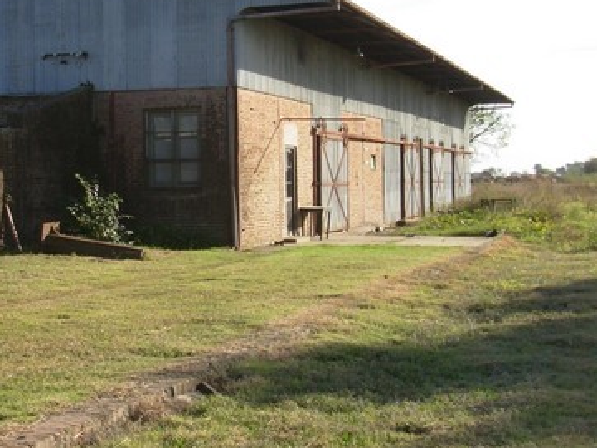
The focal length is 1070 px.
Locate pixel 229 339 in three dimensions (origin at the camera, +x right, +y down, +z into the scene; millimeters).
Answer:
(-564, 941, 8818)

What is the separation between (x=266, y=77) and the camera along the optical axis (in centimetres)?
2100

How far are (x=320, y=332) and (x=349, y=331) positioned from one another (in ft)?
0.95

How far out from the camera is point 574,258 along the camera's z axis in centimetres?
1851

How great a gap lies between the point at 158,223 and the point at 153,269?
4642mm

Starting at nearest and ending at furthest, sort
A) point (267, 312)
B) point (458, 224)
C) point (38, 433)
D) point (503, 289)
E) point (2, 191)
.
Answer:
1. point (38, 433)
2. point (267, 312)
3. point (503, 289)
4. point (2, 191)
5. point (458, 224)

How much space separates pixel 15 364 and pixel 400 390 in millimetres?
2667

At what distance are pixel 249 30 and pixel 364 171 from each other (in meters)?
9.08

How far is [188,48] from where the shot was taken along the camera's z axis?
19665 millimetres

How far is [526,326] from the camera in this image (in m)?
10.4

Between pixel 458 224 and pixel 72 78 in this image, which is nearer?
pixel 72 78

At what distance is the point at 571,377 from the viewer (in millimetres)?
7818

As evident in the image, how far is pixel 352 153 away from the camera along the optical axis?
89.8 ft

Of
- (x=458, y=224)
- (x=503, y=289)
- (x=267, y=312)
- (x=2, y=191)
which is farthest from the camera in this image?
(x=458, y=224)

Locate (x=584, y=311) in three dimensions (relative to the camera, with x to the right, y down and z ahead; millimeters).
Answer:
(2943, 893, 11541)

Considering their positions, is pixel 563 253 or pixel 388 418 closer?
pixel 388 418

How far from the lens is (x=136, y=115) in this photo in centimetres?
1996

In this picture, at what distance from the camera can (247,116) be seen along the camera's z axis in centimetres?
2016

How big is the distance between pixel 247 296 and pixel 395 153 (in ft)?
69.1

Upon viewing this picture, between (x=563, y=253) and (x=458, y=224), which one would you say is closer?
(x=563, y=253)

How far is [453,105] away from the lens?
43752 mm

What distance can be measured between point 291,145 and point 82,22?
5.32 meters

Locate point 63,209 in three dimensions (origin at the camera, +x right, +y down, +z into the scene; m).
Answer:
(-4.16, -0.24, 18.81)
